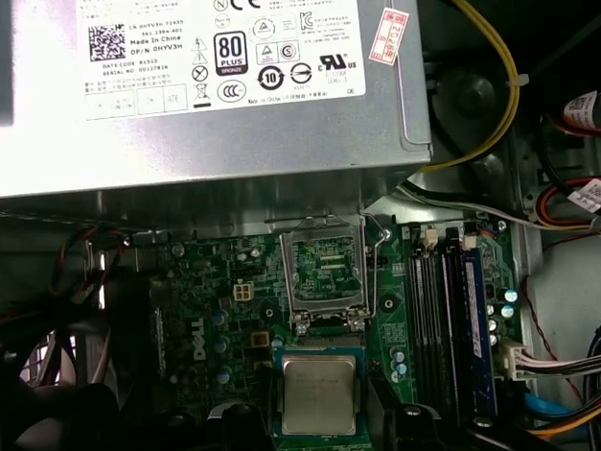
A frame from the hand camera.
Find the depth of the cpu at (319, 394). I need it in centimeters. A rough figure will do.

15 cm.

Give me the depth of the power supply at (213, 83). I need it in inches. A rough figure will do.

4 in.

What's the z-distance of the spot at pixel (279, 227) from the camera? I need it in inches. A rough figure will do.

10 in.

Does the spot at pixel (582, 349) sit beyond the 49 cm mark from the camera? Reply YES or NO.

NO.

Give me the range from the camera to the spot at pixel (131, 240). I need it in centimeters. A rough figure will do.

24 cm.

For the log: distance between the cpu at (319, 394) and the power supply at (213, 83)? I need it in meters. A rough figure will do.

0.12 m.

